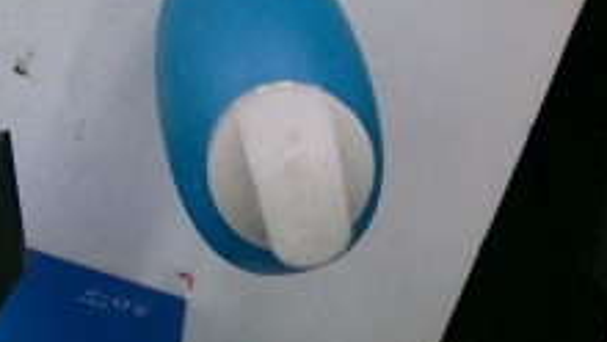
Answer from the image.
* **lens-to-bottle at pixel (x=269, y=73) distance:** 12.8 cm
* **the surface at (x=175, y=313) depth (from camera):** 29.9 cm
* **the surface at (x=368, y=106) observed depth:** 13.8 cm
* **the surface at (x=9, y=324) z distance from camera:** 23.0 cm
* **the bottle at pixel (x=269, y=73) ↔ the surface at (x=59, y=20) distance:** 19.7 cm
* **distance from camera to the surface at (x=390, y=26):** 30.7 cm
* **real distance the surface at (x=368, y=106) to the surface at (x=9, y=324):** 17.7 cm
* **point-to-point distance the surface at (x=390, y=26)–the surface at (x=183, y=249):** 15.8 cm
